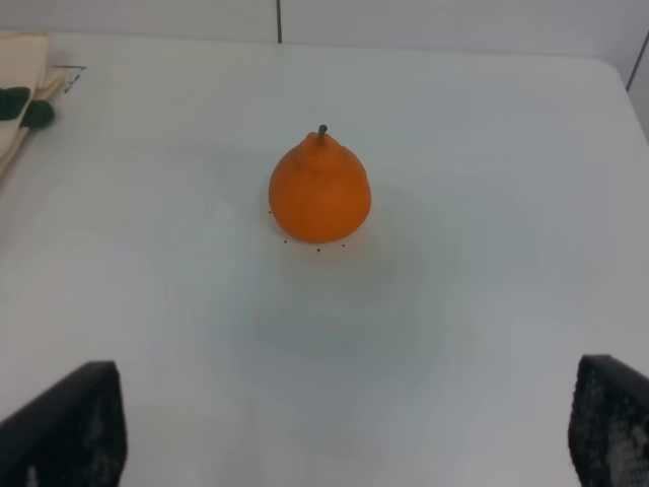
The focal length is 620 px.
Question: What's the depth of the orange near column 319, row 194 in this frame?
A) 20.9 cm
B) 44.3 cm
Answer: B

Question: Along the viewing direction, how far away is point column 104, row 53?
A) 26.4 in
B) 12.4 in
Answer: A

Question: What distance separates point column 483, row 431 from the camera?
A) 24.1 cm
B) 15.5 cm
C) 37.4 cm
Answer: C

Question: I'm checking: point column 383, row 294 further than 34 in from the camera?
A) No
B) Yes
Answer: A

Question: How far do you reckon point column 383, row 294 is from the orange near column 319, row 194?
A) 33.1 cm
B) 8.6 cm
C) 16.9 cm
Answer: B

